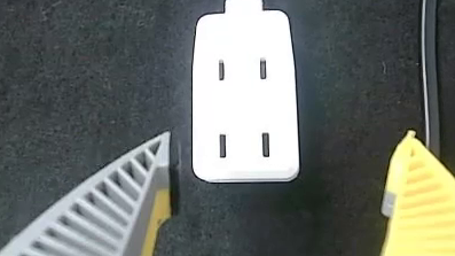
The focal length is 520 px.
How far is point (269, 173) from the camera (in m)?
0.139
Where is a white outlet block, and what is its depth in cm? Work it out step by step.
Location: (243, 75)
Endpoints: (193, 88), (295, 88)
Apparent size = 295 - 193 = 102 px
Physical size ~ 2.8 cm
Distance = focal length * physical size / apparent size = 520 * 2.8 / 102 = 14.3 cm
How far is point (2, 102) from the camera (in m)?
0.172
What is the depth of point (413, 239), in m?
0.092
